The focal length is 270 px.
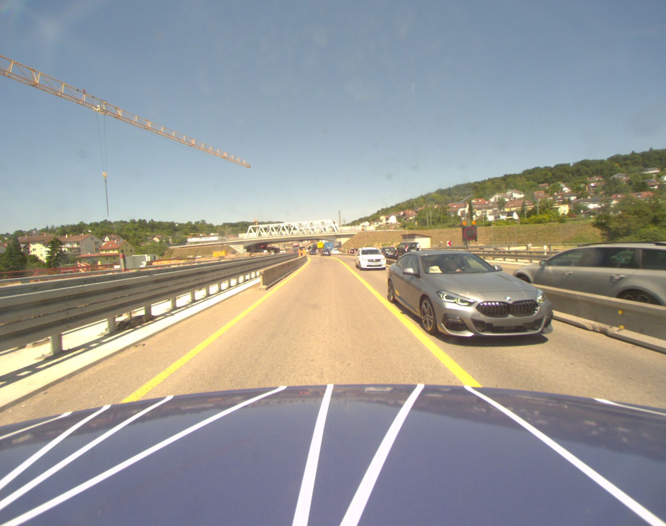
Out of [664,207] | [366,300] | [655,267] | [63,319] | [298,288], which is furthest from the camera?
[664,207]

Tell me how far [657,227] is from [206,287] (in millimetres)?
120781

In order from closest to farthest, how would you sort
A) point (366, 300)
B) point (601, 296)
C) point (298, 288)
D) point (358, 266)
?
1. point (601, 296)
2. point (366, 300)
3. point (298, 288)
4. point (358, 266)

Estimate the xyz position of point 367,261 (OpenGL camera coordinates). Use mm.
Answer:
(2333, 135, -18294)

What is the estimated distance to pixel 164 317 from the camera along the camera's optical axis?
671 cm

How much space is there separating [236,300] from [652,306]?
9.74 m

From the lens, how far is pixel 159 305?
601cm

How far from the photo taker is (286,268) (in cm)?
1592

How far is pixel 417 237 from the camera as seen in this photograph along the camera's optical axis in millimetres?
69526

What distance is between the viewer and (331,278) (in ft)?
48.5

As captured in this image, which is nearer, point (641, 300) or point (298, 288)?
point (641, 300)

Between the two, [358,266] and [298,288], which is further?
[358,266]

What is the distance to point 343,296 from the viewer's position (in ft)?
30.2

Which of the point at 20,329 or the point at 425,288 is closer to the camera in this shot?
the point at 20,329

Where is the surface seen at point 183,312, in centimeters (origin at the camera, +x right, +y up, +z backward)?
(-403, -133, -721)

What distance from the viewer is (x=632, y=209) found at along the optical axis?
79.0 metres

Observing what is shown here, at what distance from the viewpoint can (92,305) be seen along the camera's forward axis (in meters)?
4.39

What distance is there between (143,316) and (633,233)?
118 metres

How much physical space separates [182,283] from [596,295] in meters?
9.32

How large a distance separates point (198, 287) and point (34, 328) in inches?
173

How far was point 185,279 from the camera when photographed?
714 cm

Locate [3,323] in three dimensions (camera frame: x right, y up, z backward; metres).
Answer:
(-3.97, -0.72, -3.21)

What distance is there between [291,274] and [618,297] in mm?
14866
